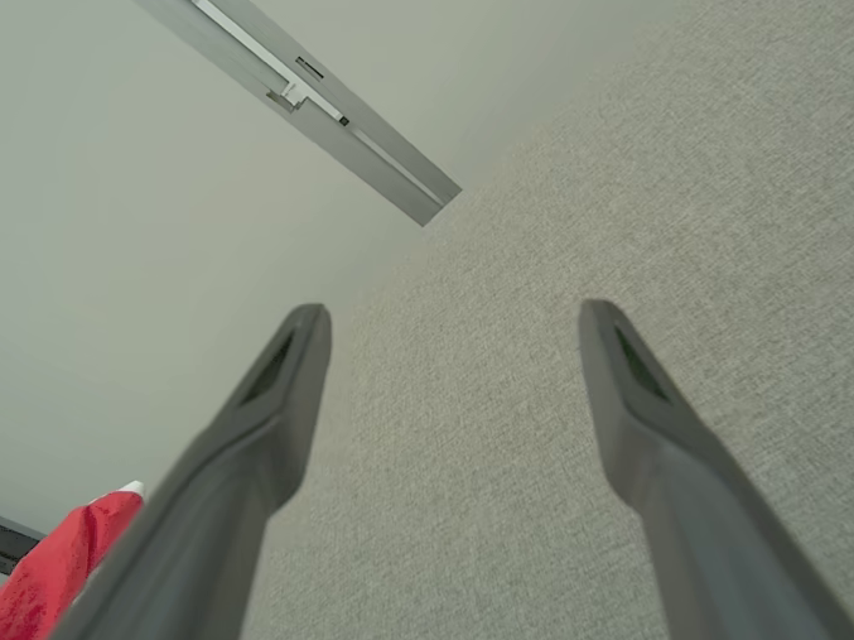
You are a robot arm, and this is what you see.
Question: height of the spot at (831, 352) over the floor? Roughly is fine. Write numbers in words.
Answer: Zero millimetres.

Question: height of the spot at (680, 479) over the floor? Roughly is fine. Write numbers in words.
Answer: One hundred fifteen millimetres.

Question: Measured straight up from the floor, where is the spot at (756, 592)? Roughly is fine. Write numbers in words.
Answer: One hundred fifteen millimetres.

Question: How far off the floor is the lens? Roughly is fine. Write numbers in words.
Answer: One hundred eighty-four millimetres.

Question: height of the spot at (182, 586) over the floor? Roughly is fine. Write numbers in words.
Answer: One hundred fifty-six millimetres.

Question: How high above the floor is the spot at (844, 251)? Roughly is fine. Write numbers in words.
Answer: Zero millimetres.

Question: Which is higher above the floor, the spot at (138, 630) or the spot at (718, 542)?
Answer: The spot at (138, 630).

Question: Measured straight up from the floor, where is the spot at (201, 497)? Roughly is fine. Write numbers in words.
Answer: One hundred fifty-six millimetres.

